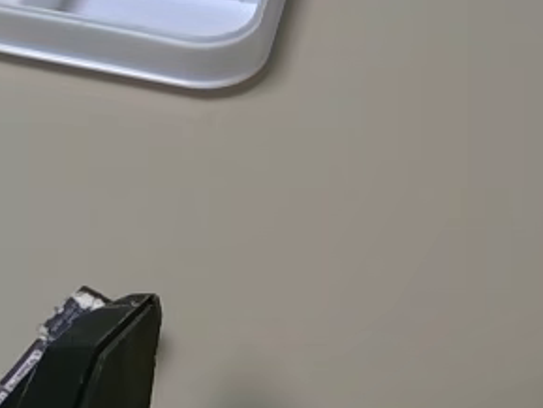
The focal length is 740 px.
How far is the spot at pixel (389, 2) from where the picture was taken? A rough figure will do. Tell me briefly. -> Estimated at 23 centimeters.
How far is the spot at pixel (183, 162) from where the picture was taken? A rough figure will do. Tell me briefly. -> Estimated at 19 centimeters.
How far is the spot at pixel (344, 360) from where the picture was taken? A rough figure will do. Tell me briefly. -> Estimated at 16 centimeters.
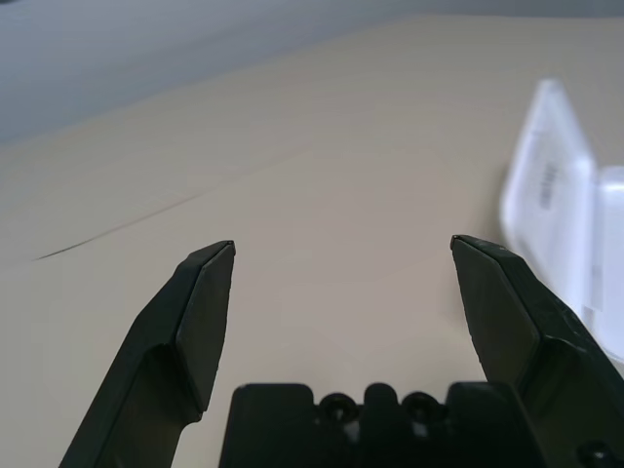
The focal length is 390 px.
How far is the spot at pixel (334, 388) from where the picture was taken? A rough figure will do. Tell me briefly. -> Estimated at 21 centimeters.
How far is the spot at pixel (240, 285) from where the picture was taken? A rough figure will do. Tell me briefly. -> Estimated at 30 centimeters.
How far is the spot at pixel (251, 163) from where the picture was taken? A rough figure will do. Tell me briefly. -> Estimated at 47 centimeters.
